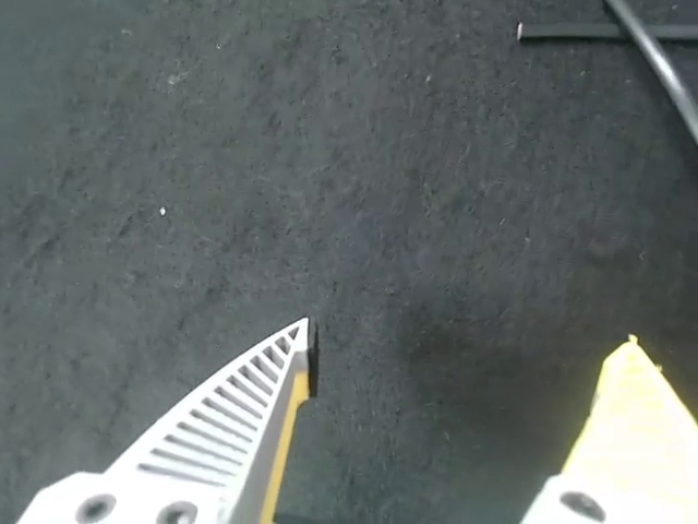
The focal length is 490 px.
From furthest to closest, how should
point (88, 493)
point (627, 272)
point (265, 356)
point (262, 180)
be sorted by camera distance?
point (262, 180)
point (627, 272)
point (265, 356)
point (88, 493)

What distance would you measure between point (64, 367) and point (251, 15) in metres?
0.147

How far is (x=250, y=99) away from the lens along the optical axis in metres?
0.183

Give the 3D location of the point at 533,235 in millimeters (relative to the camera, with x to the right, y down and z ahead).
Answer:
(62, -7, 158)

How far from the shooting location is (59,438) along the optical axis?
0.177 meters

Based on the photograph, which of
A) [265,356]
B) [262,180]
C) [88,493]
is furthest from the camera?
[262,180]

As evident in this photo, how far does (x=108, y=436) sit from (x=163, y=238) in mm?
71

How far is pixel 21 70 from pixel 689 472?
0.820 feet

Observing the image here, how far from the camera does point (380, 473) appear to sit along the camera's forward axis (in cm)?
15.6

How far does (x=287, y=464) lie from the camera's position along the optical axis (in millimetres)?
162

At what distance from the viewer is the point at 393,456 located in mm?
156

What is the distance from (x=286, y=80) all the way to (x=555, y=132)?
0.311ft

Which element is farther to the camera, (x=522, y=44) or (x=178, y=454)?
(x=522, y=44)

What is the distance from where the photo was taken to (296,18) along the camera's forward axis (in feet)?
0.606

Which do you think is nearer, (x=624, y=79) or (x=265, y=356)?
(x=265, y=356)

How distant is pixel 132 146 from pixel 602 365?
0.178m

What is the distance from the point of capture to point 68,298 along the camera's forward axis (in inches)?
7.26

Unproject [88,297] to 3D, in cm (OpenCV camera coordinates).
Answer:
(-9.1, 1.5, 18.3)

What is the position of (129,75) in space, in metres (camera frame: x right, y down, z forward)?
(-0.081, -0.070, 0.194)

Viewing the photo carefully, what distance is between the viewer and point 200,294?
0.175m

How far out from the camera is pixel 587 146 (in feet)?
0.523

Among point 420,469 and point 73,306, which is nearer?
point 420,469
